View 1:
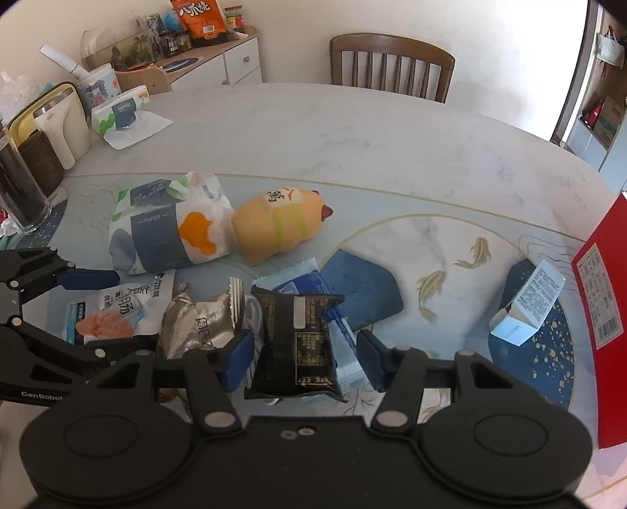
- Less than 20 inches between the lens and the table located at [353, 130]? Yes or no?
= Yes.
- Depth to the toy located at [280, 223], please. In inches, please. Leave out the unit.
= 8.3
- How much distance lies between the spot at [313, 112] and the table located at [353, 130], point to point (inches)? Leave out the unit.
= 3.1
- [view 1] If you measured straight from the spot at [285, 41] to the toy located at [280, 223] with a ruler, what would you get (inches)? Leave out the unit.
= 43.0
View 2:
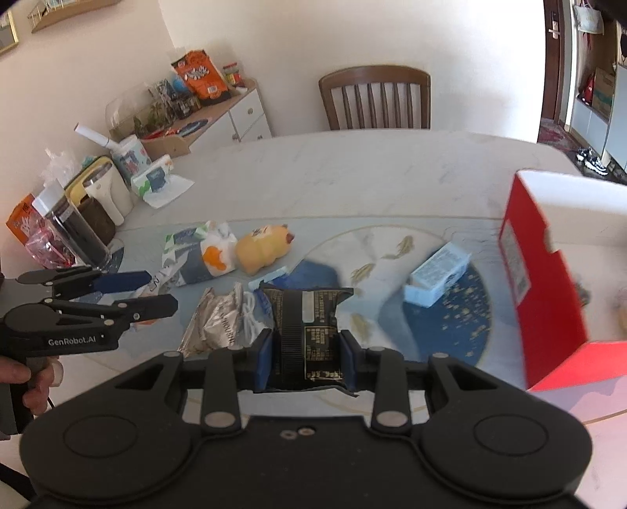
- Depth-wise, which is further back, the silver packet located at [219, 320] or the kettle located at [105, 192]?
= kettle
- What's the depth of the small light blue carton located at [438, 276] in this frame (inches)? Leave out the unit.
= 11.2
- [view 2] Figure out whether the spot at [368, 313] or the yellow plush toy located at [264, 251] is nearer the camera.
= spot at [368, 313]
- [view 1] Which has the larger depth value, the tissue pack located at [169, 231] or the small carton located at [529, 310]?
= tissue pack
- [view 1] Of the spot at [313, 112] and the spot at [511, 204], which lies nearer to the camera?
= spot at [511, 204]
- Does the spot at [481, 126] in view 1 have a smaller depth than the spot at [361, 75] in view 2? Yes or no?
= Yes.
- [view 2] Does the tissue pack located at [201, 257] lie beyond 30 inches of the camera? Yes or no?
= No.
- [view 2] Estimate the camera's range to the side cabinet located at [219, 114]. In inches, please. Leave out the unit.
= 35.4
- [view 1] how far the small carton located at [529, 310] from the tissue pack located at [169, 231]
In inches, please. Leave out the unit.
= 11.1
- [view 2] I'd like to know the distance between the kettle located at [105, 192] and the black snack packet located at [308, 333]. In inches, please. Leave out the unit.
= 24.7
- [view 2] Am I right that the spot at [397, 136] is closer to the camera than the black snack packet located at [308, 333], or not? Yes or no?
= No.
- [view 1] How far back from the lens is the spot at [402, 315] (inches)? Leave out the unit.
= 8.1
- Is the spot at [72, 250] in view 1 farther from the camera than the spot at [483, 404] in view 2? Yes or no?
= Yes.
